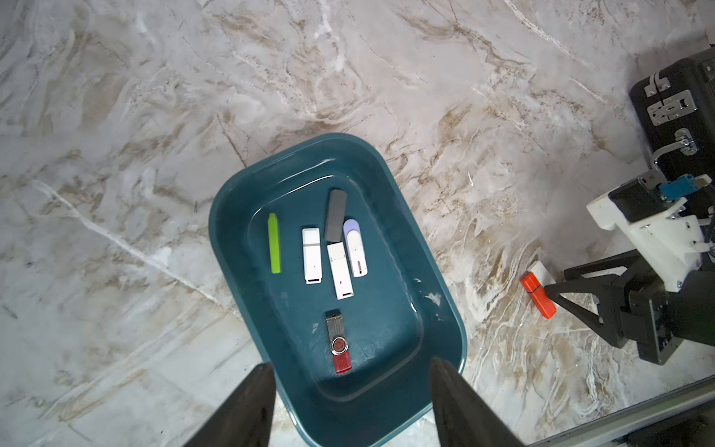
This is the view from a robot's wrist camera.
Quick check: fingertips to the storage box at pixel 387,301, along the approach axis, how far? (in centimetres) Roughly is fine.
About 15 centimetres along the axis.

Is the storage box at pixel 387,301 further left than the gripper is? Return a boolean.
false

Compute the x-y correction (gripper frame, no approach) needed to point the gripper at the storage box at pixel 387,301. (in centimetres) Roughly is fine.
Go 4 centimetres right and 11 centimetres down.

